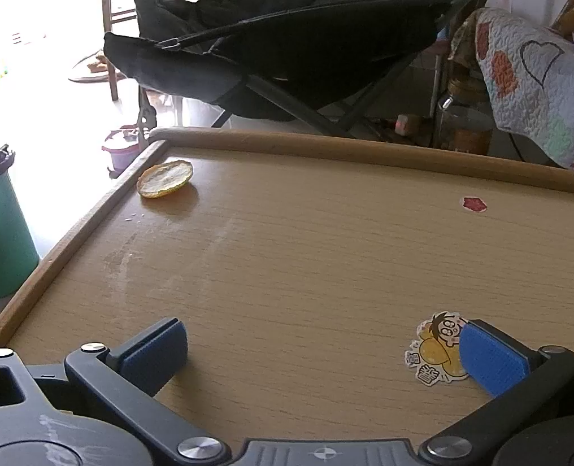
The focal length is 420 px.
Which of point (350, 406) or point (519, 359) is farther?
point (350, 406)

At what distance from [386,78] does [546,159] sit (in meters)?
0.499

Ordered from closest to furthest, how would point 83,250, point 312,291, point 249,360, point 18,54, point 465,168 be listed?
point 249,360 → point 312,291 → point 83,250 → point 465,168 → point 18,54

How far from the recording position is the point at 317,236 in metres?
0.211

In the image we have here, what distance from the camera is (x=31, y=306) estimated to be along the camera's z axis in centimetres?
17.8

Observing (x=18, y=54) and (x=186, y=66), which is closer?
(x=186, y=66)

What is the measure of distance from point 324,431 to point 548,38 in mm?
1007

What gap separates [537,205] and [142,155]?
10.09 inches

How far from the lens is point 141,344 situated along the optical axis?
0.394 ft

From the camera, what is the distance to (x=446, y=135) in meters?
1.087

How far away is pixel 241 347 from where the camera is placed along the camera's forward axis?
0.162 metres

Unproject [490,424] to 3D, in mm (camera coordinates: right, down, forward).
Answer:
(37, 36, 66)

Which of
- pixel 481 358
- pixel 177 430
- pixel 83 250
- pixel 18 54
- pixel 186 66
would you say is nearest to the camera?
pixel 177 430

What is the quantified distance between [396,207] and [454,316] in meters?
0.079

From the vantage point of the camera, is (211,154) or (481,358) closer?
(481,358)

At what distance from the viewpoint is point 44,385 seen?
8.8cm

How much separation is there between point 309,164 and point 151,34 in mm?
794

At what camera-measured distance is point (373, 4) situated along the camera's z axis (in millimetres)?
574

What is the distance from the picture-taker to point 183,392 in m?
0.147

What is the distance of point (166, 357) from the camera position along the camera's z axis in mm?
132

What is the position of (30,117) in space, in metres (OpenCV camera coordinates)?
(-1.210, -0.523, 1.669)

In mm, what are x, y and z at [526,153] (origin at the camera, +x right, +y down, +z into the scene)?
(618, -207, 964)

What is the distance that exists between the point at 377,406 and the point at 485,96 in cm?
106.4
